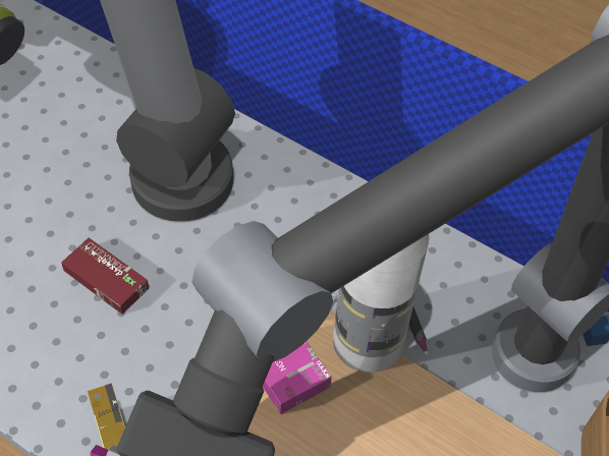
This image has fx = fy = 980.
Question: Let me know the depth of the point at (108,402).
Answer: 1.09 m

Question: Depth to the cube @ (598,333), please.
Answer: 1.22 m

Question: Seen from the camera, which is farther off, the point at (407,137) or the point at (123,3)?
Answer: the point at (407,137)

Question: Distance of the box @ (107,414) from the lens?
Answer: 1.08 m

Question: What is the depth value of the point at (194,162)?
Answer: 1.23 m

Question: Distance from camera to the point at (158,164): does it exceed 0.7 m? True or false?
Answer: true

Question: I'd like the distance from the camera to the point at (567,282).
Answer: 1.03 m

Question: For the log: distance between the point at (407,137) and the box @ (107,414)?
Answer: 0.62 m

